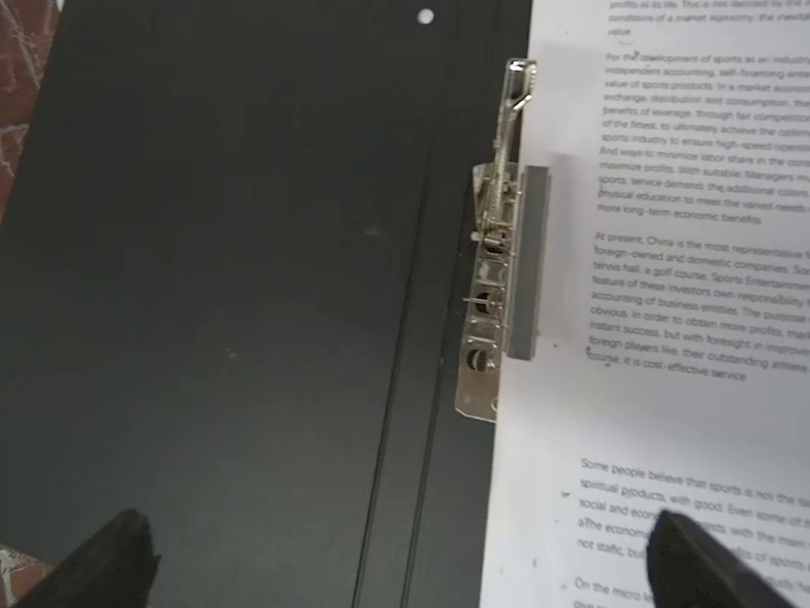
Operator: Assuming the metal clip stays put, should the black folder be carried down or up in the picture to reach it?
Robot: up
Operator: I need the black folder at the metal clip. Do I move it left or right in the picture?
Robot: right
